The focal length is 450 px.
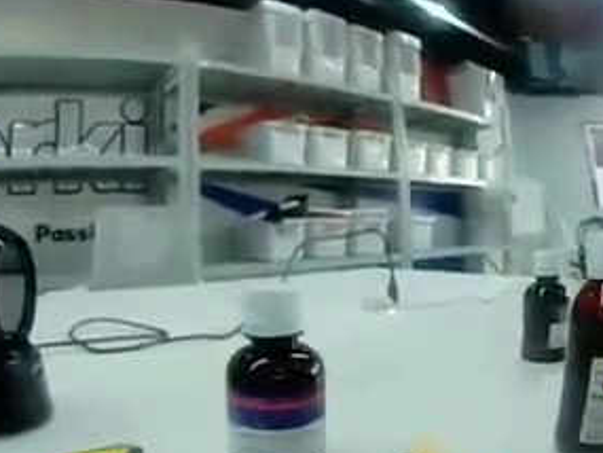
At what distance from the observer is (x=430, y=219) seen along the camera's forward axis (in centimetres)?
333.5

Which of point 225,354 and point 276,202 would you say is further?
point 276,202

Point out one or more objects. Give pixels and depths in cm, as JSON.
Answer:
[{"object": "small dark bottle", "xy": [278, 401], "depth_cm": 18.3}]

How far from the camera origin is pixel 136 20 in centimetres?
255.5

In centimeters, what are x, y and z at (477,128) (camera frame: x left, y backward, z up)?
(-149.3, -352.8, 85.0)

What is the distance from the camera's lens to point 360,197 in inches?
122.34

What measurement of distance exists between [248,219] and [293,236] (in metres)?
0.337

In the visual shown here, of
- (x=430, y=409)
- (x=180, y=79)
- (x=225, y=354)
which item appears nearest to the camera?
(x=430, y=409)

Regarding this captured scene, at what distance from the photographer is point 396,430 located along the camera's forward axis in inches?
9.95

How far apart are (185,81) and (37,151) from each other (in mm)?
998

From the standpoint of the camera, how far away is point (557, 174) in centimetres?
379.9

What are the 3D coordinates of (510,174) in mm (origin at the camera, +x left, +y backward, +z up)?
(-1899, -3720, 499)

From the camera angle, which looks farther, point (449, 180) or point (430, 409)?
point (449, 180)

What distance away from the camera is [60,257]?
2.340 m

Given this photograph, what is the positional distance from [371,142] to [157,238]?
150.0 centimetres

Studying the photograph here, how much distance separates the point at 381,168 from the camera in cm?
284.2

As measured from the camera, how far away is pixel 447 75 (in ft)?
11.744

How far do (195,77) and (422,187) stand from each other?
193.8cm
